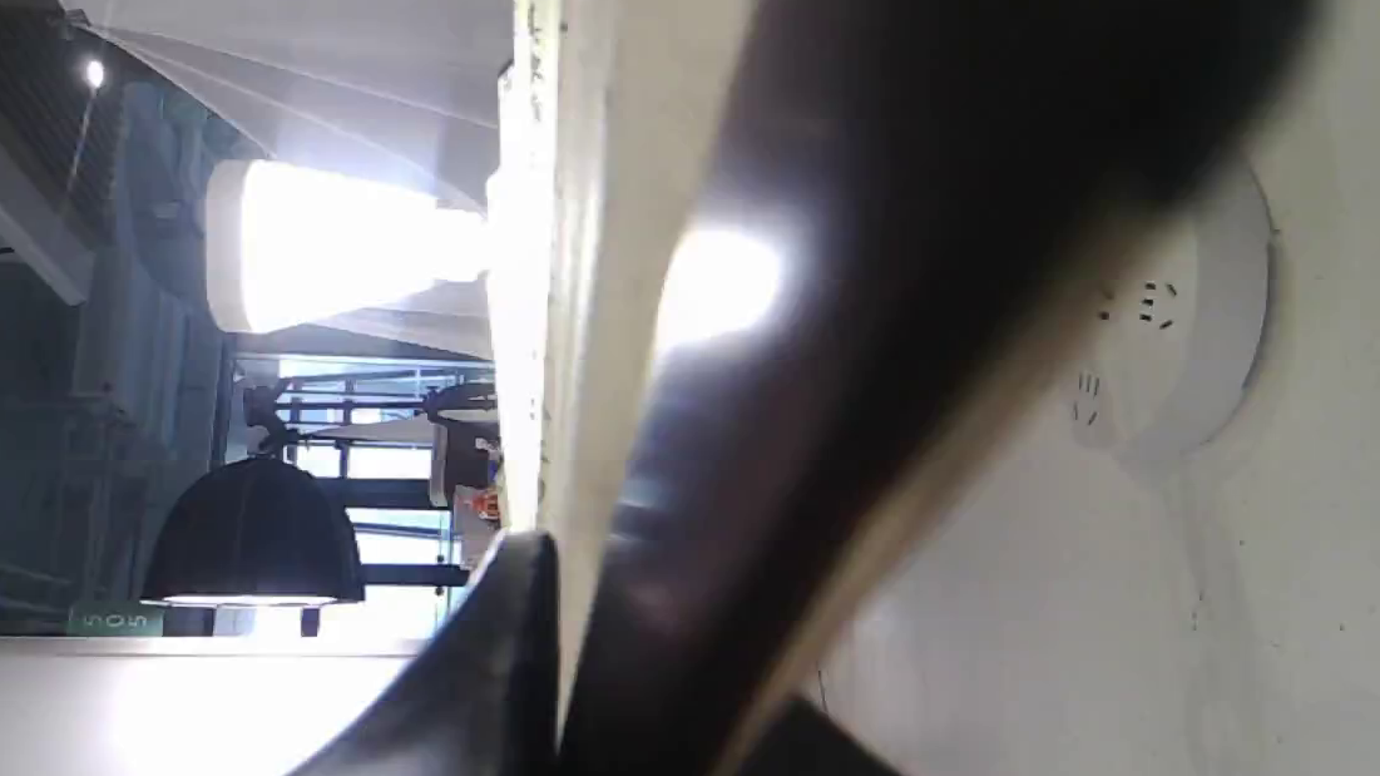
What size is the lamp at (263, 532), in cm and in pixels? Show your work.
Actual span ≈ 71.1 cm
Opposite edges: (161, 532), (352, 532)
Apparent span = 352 - 161 = 191 px
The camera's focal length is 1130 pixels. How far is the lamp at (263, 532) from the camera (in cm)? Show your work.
Depth = focal length * actual span / apparent span = 1130 * 71.1 / 191 = 420.6 cm
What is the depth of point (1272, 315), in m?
0.438
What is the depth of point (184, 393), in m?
5.824
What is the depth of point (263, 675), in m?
4.672
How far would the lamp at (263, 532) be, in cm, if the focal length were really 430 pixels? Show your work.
Depth = focal length * actual span / apparent span = 430 * 71.1 / 191 = 160.1 cm
